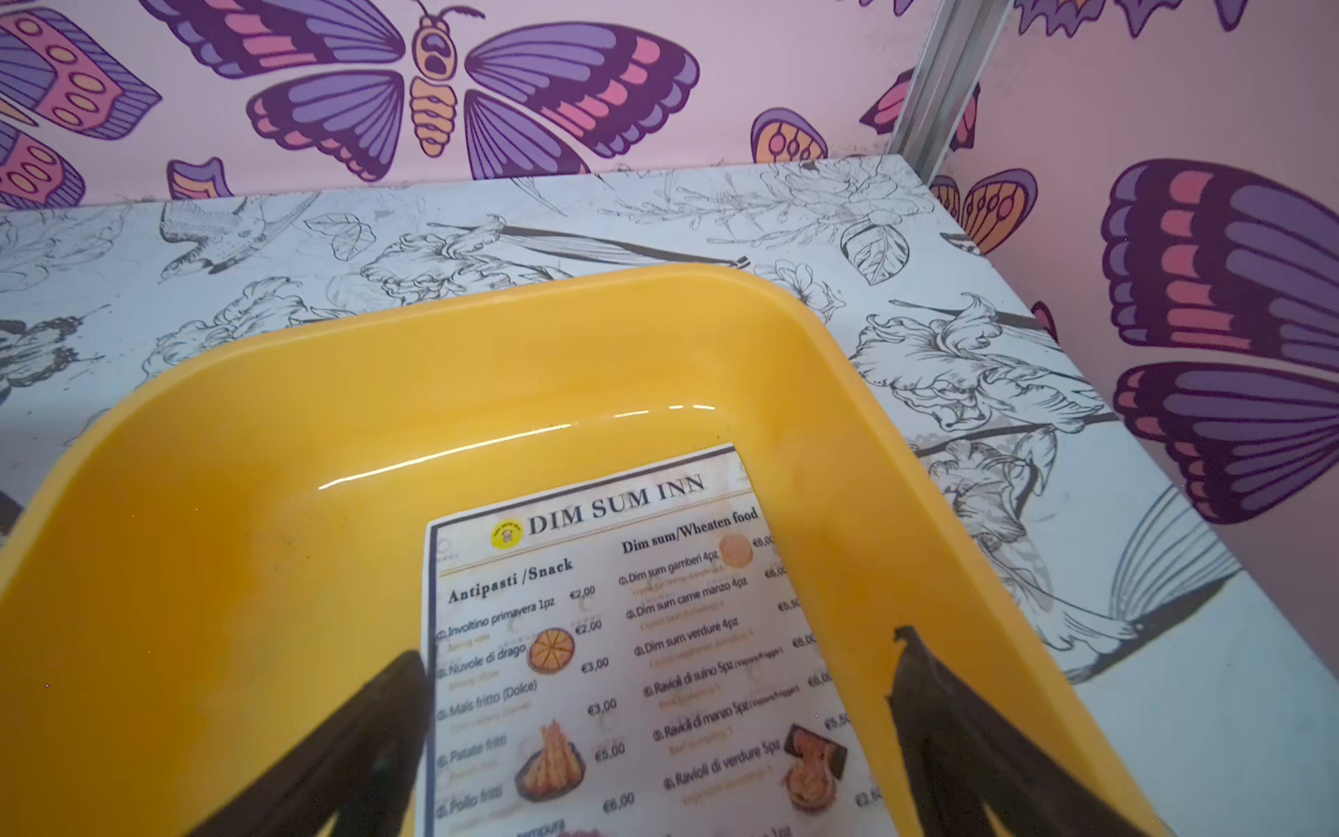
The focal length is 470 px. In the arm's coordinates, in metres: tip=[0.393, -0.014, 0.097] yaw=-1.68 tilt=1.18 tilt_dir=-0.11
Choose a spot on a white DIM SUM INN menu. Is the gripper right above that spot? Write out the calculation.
White DIM SUM INN menu: pixel (639, 704)
Where the gripper would land: (661, 744)
Gap right in the image ≈ -0.007 m
Gap up in the image ≈ 0.011 m
Image right, in the arm's axes = (cos(yaw), sin(yaw)) = (cos(-1.68), sin(-1.68)) = (-0.109, -0.994)
Image up, in the arm's axes = (-sin(yaw), cos(yaw)) = (0.994, -0.109)
Move = gap right × image right + gap up × image up = -0.007 × (-0.109, -0.994) + 0.011 × (0.994, -0.109) = (0.012, 0.006) m
Goal = tip + move = (0.393, -0.014) + (0.012, 0.006) = (0.405, -0.008) m
Distance to move = √(0.012² + 0.006²) = 0.013 m
Lined up (within 0.02 m)? 0.013 < 0.02, so yes
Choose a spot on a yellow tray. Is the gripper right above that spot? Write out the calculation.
Yellow tray: pixel (211, 591)
Where the gripper would land: (661, 744)
Gap right in the image ≈ -0.154 m
Gap up in the image ≈ 0.036 m
Image right, in the arm's axes = (cos(yaw), sin(yaw)) = (cos(-1.68), sin(-1.68)) = (-0.109, -0.994)
Image up, in the arm's axes = (-sin(yaw), cos(yaw)) = (0.994, -0.109)
Move = gap right × image right + gap up × image up = -0.154 × (-0.109, -0.994) + 0.036 × (0.994, -0.109) = (0.053, 0.149) m
Goal = tip + move = (0.393, -0.014) + (0.053, 0.149) = (0.446, 0.135) m
Distance to move = √(0.053² + 0.149²) = 0.158 m
Lined up (within 0.02 m)? 0.158 ≥ 0.02, so no
